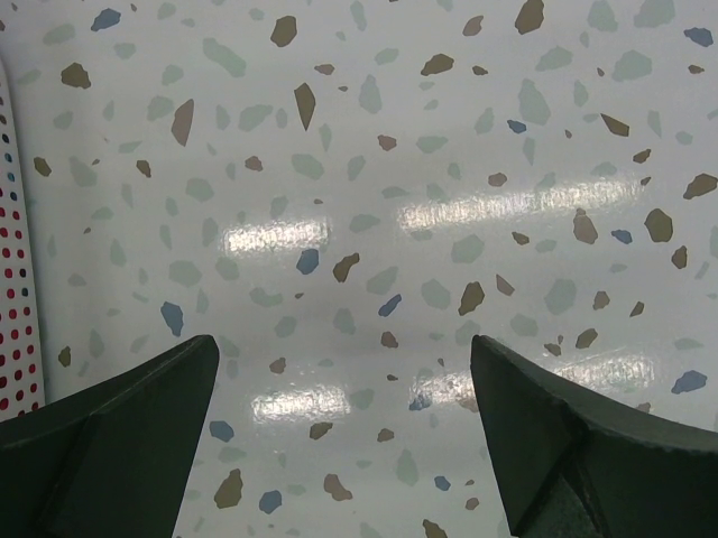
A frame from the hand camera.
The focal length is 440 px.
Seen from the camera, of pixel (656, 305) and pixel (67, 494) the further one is pixel (656, 305).
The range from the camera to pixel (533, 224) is 24.5 centimetres.
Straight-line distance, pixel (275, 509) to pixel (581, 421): 23.4 centimetres.
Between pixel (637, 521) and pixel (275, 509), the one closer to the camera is pixel (637, 521).
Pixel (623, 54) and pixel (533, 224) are 10.6 centimetres apart.
